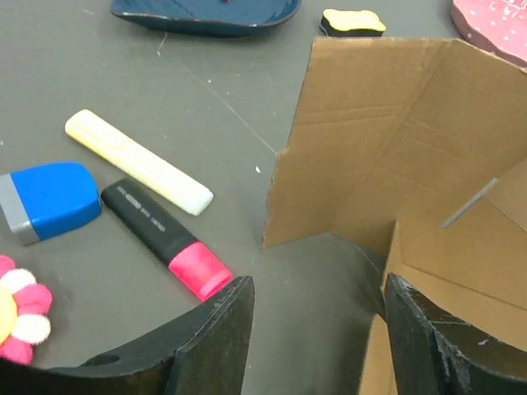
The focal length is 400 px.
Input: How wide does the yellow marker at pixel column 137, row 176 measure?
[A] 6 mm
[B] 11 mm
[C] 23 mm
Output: C
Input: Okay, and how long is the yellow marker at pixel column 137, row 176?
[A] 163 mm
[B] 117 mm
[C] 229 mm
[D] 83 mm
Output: B
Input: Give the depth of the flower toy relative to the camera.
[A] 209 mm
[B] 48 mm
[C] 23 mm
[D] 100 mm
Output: A
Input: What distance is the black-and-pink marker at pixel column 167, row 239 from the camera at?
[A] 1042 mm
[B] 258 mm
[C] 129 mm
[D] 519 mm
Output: B
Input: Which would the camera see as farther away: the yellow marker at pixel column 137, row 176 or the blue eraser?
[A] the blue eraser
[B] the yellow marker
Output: B
